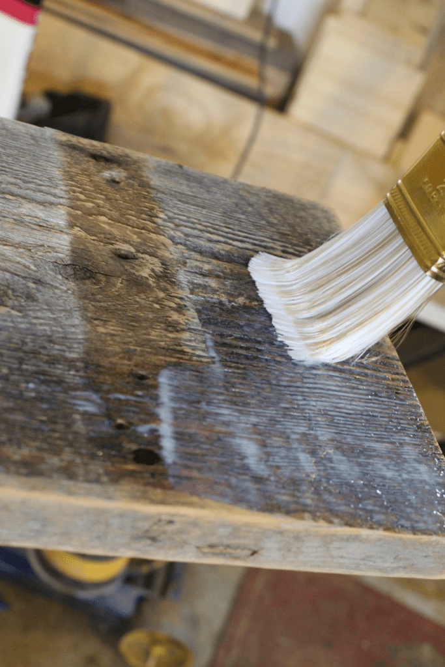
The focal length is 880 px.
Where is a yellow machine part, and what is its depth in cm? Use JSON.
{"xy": [85, 566], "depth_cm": 79.1}
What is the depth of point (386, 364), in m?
0.52
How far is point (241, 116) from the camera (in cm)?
94.4
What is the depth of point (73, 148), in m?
0.53
